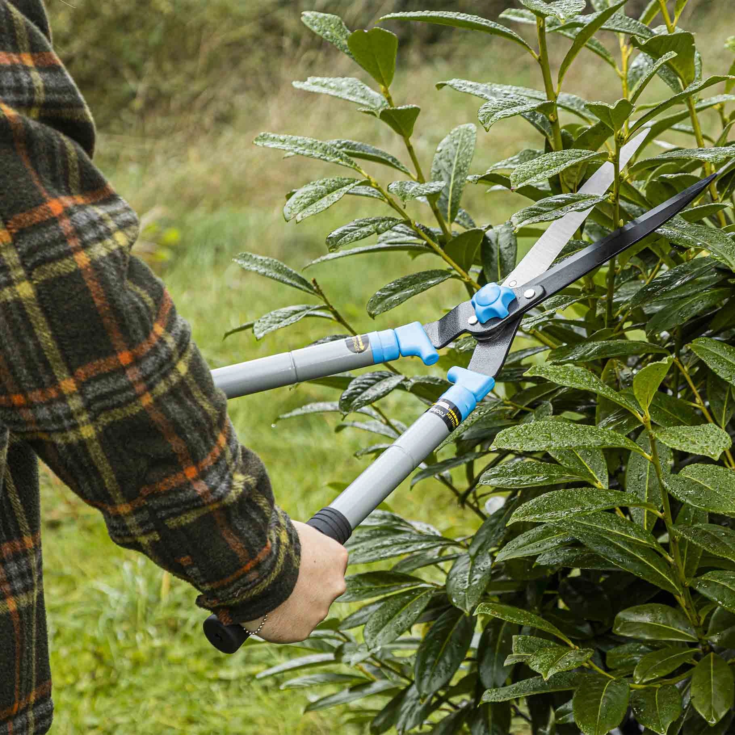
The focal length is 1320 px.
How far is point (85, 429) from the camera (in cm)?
118.7
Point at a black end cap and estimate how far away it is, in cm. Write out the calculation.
Location: (224, 635)
Endpoints: (203, 624), (242, 643)
Apparent span = √((242 - 203)² + (643 - 624)²) = 43 px
Real span ≈ 4.2 cm
Depth = focal length · real span / apparent span = 1320 · 4.2 / 43 = 128.9 cm
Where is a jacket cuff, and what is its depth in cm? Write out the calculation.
Location: (262, 576)
Endpoints: (225, 624), (296, 530)
Apparent span = √((296 - 225)² + (624 - 530)²) = 118 px
Real span ≈ 11.3 cm
Depth = focal length · real span / apparent span = 1320 · 11.3 / 118 = 126.4 cm
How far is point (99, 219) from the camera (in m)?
1.20
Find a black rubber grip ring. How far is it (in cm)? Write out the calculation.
Location: (331, 524)
Endpoints: (314, 515), (351, 534)
Apparent span = √((351 - 314)² + (534 - 515)²) = 42 px
Real span ≈ 4.3 cm
Depth = focal length · real span / apparent span = 1320 · 4.3 / 42 = 135.1 cm
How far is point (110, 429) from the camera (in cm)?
119.1
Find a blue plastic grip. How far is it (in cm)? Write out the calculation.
Location: (403, 344)
Endpoints: (370, 343), (433, 345)
Apparent span = √((433 - 370)² + (345 - 343)²) = 63 px
Real span ≈ 7.1 cm
Depth = focal length · real span / apparent span = 1320 · 7.1 / 63 = 148.8 cm
